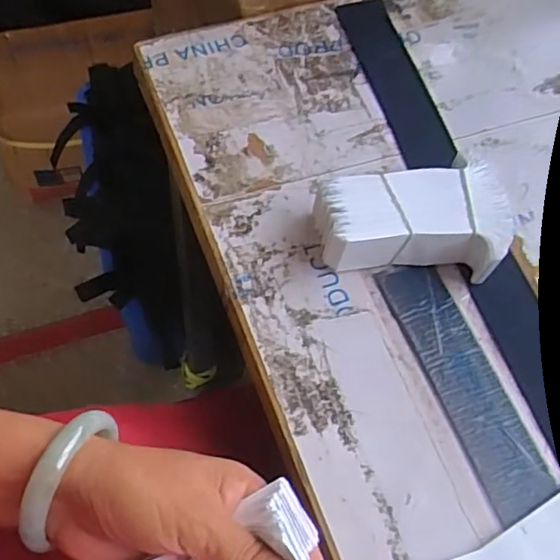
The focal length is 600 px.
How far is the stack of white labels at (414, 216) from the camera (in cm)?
37.4
